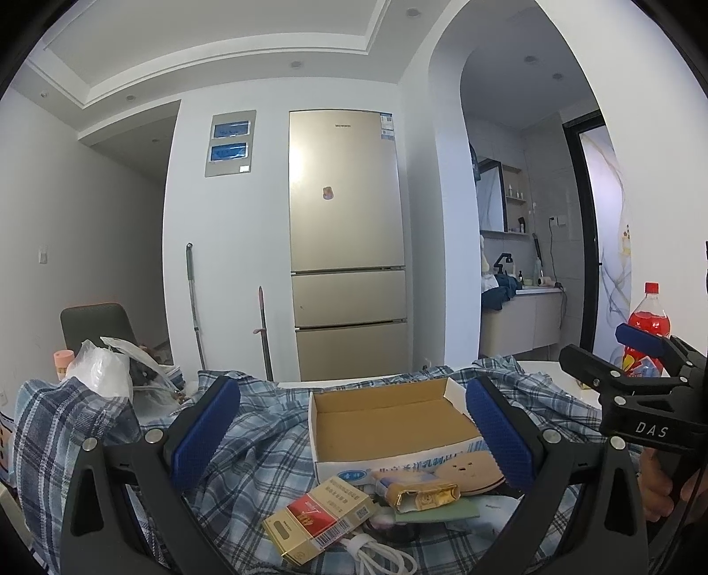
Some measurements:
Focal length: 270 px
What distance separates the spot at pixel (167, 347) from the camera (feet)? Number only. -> 10.3
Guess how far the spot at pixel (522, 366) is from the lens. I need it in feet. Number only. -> 1.8
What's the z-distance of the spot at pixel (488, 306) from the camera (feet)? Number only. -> 4.8
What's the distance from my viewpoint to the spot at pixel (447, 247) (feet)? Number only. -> 4.5
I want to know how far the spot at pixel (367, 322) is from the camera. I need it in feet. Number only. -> 4.1
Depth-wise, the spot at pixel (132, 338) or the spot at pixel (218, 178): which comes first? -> spot at pixel (132, 338)
